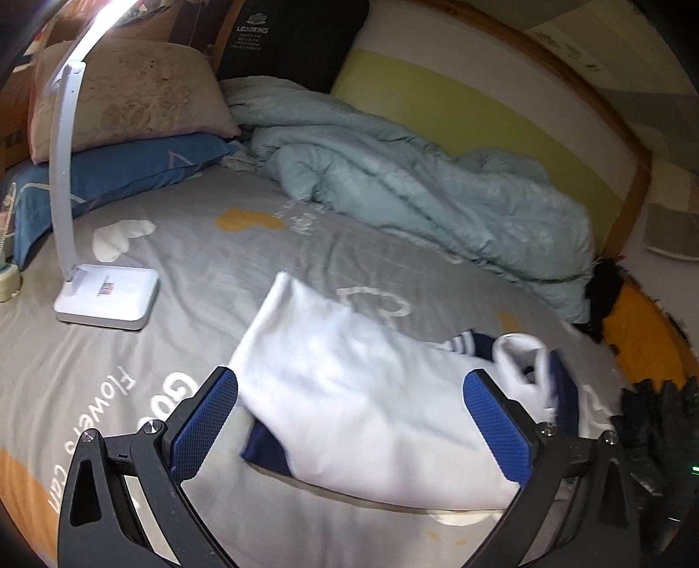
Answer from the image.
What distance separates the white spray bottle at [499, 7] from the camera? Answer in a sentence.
This image doesn't seem to have a white spray bottle in it.
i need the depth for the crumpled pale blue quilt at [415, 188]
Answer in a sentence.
Along the camera's viewing axis, the crumpled pale blue quilt at [415, 188] is 58.3 cm out.
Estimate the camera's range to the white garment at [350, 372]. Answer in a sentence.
Seen from the camera, the white garment at [350, 372] lies at a depth of 21.9 cm.
